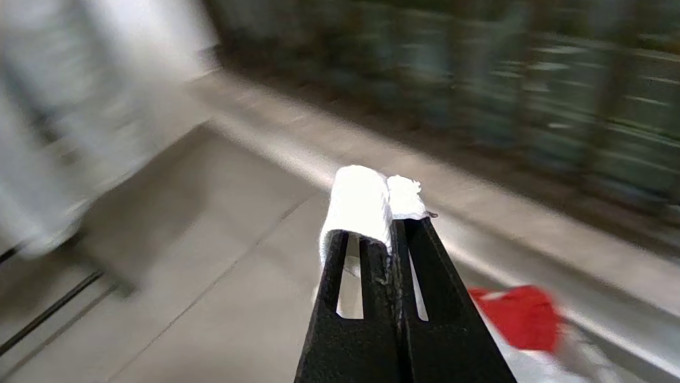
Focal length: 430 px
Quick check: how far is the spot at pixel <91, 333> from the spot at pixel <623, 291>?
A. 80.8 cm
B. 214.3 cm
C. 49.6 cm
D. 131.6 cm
D. 131.6 cm
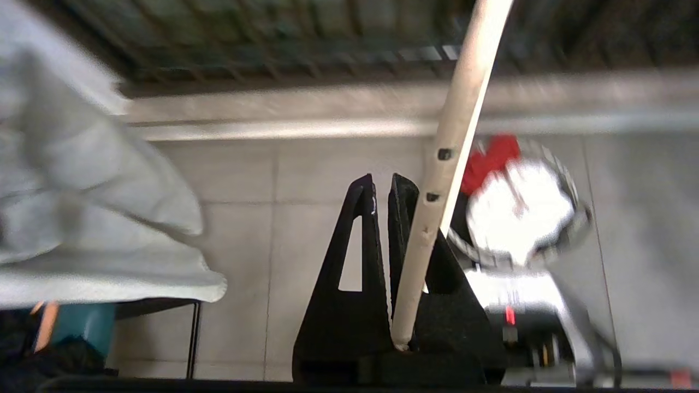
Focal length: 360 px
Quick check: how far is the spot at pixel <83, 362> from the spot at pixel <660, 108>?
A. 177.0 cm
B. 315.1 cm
A. 177.0 cm
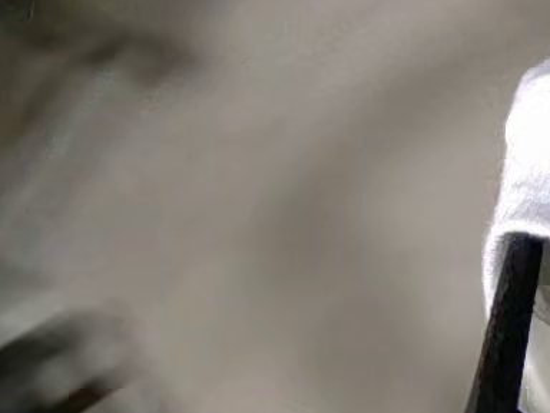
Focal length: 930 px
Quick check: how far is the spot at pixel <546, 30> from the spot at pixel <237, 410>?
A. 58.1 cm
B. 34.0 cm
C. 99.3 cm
A. 58.1 cm
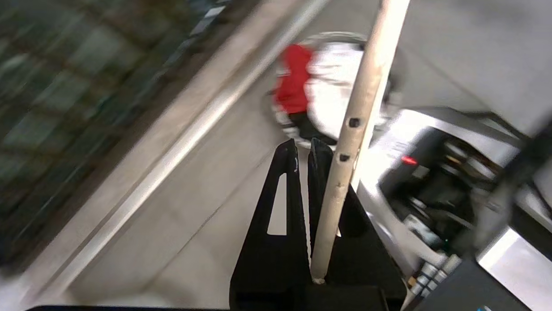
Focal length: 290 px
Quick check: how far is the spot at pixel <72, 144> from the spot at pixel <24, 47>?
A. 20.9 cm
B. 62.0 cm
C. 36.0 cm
C. 36.0 cm
